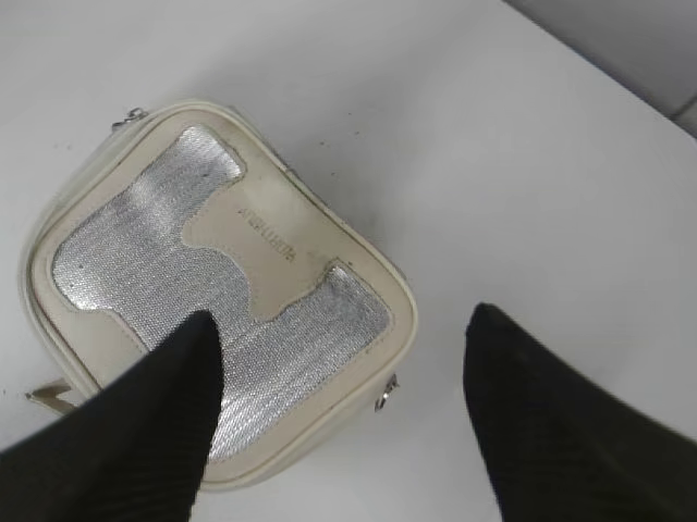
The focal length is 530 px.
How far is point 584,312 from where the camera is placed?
37.1 centimetres

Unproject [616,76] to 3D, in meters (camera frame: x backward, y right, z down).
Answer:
(-0.468, 0.231, -0.143)

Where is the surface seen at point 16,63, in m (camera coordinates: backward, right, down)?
(-0.454, -0.282, -0.150)

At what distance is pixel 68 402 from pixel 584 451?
0.367 metres

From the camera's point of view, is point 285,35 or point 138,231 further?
point 285,35

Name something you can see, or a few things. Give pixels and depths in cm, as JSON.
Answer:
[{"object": "bag", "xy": [219, 295], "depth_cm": 25.1}]

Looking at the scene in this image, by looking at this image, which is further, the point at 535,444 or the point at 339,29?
the point at 339,29

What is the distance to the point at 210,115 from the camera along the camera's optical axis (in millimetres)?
282

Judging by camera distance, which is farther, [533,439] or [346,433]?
[346,433]

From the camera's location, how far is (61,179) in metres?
0.414

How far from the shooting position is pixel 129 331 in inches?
9.86

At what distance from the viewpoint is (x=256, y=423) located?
0.724 feet

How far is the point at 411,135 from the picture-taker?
423 millimetres

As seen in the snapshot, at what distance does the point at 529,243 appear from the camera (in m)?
0.389

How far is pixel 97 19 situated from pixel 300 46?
0.180 metres

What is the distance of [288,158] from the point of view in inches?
16.40

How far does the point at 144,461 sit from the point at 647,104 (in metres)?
0.464

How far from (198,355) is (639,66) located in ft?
1.540
